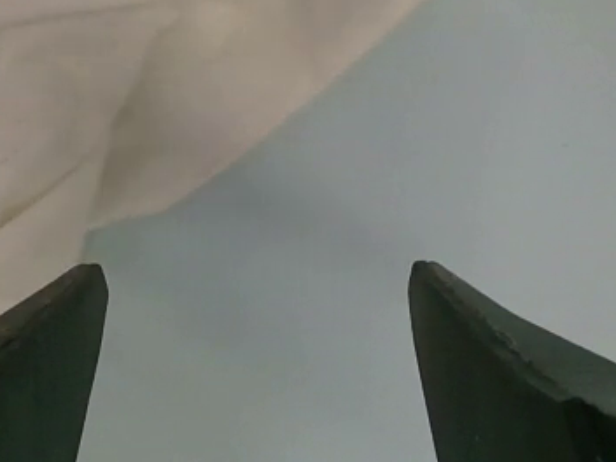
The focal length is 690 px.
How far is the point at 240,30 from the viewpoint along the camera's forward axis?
198mm

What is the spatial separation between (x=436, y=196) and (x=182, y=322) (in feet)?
0.32

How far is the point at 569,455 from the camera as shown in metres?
0.08

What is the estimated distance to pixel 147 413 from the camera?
0.25 metres

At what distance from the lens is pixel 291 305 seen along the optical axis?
8.98 inches

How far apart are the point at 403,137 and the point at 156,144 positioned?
0.254ft

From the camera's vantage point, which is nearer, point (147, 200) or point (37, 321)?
point (37, 321)

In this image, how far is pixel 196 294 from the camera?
0.761 feet

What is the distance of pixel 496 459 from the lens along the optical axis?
4.00 inches

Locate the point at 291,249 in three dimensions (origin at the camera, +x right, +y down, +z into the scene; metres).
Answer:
(-0.006, 0.006, 0.221)

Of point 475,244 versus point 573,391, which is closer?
point 573,391

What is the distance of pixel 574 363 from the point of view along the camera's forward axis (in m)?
0.09

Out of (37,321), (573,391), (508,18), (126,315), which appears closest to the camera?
(573,391)

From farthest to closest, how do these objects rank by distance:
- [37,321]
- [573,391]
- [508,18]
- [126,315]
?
[126,315] > [508,18] > [37,321] > [573,391]

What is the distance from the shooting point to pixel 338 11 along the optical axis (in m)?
0.19

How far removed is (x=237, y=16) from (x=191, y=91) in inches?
1.06

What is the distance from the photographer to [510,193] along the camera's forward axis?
8.17 inches

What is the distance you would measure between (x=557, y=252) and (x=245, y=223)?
0.317 ft

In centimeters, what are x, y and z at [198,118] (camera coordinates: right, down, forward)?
(-3.4, -3.5, 20.8)

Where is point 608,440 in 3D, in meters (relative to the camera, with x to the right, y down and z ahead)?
(0.029, 0.020, 0.069)

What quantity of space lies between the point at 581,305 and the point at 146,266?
0.14 m

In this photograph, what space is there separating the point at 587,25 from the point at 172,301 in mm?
155
